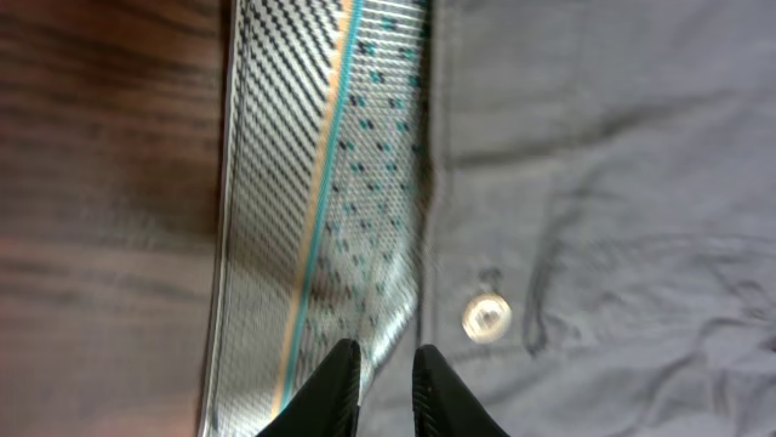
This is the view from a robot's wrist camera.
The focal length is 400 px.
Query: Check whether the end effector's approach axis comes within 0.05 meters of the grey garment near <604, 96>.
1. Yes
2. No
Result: 2. No
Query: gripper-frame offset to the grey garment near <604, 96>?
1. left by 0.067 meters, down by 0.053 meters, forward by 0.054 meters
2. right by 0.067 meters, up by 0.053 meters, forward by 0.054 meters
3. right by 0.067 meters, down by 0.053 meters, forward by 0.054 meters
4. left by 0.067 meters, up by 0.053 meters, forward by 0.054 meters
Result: 2. right by 0.067 meters, up by 0.053 meters, forward by 0.054 meters
